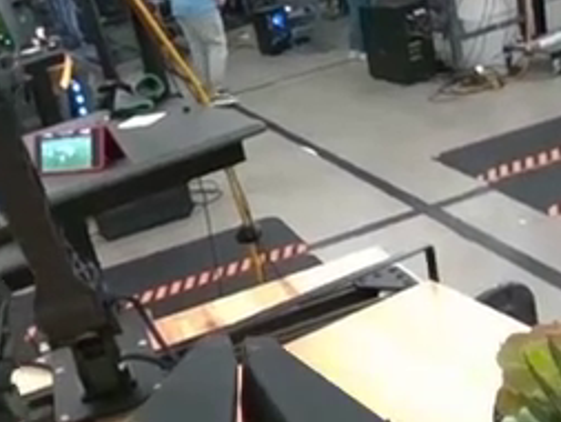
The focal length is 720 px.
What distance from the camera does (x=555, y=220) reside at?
2849 millimetres

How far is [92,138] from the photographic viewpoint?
3.967 ft

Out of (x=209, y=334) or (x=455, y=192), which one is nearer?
(x=209, y=334)

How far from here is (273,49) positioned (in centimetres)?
652.9

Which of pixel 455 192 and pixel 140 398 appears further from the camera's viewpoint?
pixel 455 192

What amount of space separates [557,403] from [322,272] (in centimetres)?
64.9

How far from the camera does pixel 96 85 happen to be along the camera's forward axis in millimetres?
1498

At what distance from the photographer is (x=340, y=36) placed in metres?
6.429

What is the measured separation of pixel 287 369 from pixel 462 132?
400.7cm

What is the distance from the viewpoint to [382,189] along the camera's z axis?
3455 mm

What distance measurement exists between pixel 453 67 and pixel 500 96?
2.066 feet

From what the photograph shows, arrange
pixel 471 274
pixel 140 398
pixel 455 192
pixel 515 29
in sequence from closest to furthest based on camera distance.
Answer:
1. pixel 140 398
2. pixel 471 274
3. pixel 455 192
4. pixel 515 29

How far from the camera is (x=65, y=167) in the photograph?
119.5 cm

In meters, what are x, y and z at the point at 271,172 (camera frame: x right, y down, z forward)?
(-0.065, -0.212, 4.005)

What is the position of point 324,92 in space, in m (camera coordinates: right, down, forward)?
(0.296, -0.856, 5.331)

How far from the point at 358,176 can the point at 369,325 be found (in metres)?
3.152

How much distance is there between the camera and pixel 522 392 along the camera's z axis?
0.355 m

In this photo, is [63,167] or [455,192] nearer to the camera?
[63,167]

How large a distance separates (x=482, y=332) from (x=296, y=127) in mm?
4210

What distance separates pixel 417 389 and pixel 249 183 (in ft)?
11.311

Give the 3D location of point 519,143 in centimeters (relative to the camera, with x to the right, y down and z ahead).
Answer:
(112.9, -32.1, 366.0)

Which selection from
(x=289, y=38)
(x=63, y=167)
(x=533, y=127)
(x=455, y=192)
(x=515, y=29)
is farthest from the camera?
(x=289, y=38)

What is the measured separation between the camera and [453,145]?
3.822 meters
